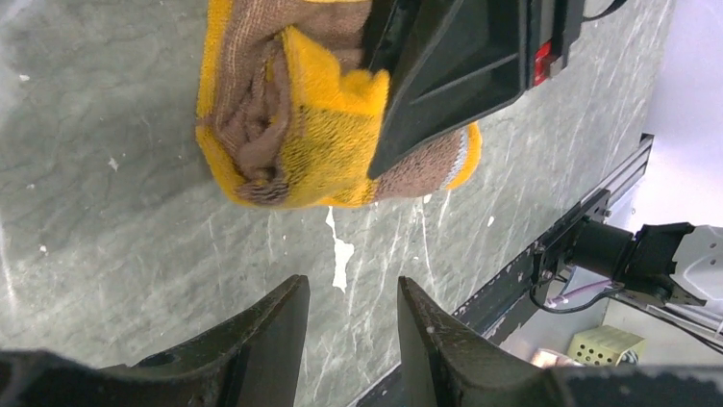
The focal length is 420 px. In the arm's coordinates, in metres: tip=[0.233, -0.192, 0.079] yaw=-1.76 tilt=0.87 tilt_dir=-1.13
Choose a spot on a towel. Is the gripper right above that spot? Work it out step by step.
Towel: at (291, 105)
Going straight down, the gripper lands at: (246, 222)
Offset right in the picture ≈ -0.002 m
Offset up in the picture ≈ 0.059 m
Picture right, in the arm's axes = (cos(yaw), sin(yaw)) = (cos(-1.76), sin(-1.76)) = (-0.188, -0.982)
Picture up, in the arm's axes = (-sin(yaw), cos(yaw)) = (0.982, -0.188)
Move = offset right × picture right + offset up × picture up = -0.002 × (-0.188, -0.982) + 0.059 × (0.982, -0.188) = (0.058, -0.009) m
New position = tip + move = (0.233, -0.192) + (0.058, -0.009) = (0.291, -0.201) m
Distance to move = √(0.058² + (-0.009)²) = 0.059 m
Lined up (within 0.02 m)? 0.059 ≥ 0.02, so no
